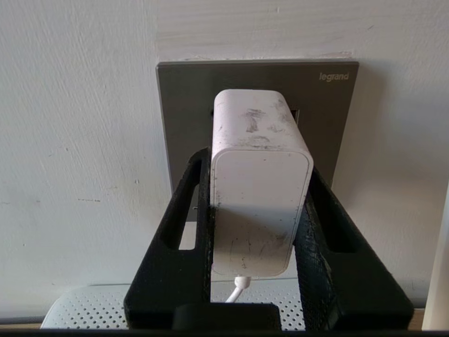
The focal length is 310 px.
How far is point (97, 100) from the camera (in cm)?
15.6
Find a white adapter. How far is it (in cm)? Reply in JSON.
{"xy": [263, 163], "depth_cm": 8.9}
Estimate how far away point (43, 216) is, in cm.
19.2
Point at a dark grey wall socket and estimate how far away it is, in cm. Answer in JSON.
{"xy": [313, 82], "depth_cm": 14.5}
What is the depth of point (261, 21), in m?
0.14
